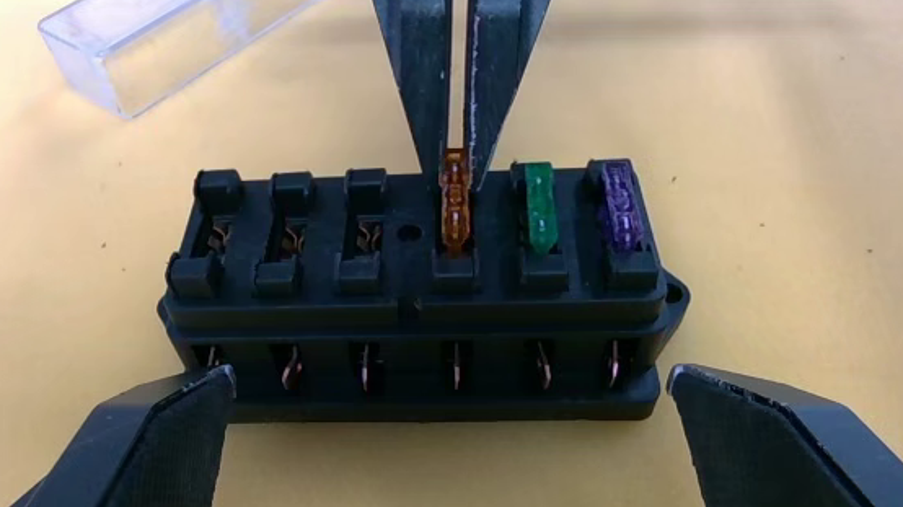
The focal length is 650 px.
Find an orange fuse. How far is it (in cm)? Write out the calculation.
Location: (453, 219)
Opposite edges: (455, 149), (455, 253)
Size in the image = 253 − 149 = 104 px
Actual size ≈ 1.8 cm
Depth = focal length × actual size / size in the image = 650 × 1.8 / 104 = 11.2 cm
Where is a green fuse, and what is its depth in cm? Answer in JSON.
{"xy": [533, 209], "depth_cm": 11.1}
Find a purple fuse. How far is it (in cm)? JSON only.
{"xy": [615, 206], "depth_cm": 11.1}
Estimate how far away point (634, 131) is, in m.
0.169
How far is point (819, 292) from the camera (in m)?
0.135
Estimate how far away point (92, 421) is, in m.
0.073
